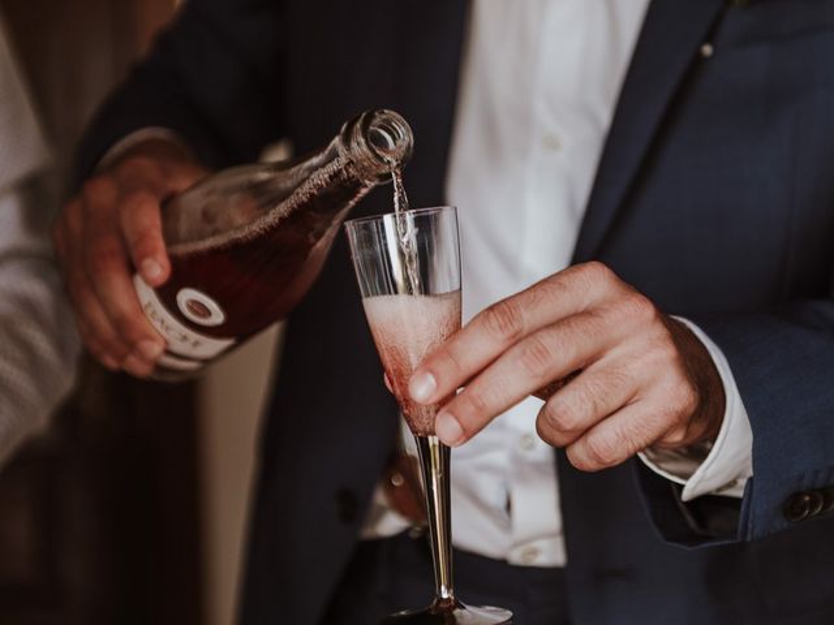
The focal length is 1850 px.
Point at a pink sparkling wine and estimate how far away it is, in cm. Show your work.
Pixel: (411, 343)
Edge pixels: (411, 296), (415, 434)
Apparent size = √((415 − 411)² + (434 − 296)²) = 138 px
Actual size ≈ 5.4 cm
Distance from the camera = focal length × actual size ÷ apparent size = 1850 × 5.4 ÷ 138 = 72.4 cm
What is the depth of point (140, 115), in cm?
110.5
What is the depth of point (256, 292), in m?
0.859
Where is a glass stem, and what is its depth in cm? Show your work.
Pixel: (438, 514)
Edge pixels: (431, 436), (446, 607)
Apparent size = √((446 − 431)² + (607 − 436)²) = 172 px
Actual size ≈ 6.9 cm
Distance from the camera = focal length × actual size ÷ apparent size = 1850 × 6.9 ÷ 172 = 74.2 cm
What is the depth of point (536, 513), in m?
0.974
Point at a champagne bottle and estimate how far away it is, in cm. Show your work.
Pixel: (259, 240)
Edge pixels: (155, 370), (398, 115)
Apparent size = √((398 − 155)² + (370 − 115)²) = 352 px
Actual size ≈ 16.2 cm
Distance from the camera = focal length × actual size ÷ apparent size = 1850 × 16.2 ÷ 352 = 85.1 cm
